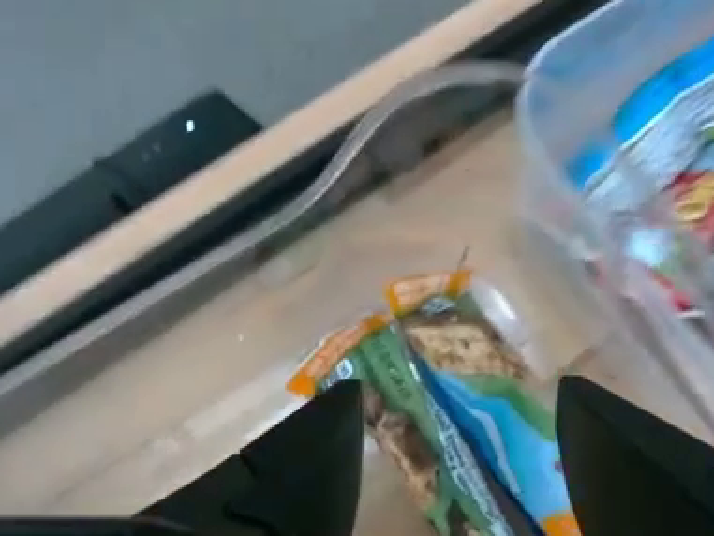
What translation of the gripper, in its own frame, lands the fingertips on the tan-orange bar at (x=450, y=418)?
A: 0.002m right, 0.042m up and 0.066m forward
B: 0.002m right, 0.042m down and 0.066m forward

B: 0.002m right, 0.042m down and 0.066m forward

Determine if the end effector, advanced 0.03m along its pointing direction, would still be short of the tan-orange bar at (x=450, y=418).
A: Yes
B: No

A: Yes

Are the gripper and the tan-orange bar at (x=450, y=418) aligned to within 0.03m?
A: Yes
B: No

B: No

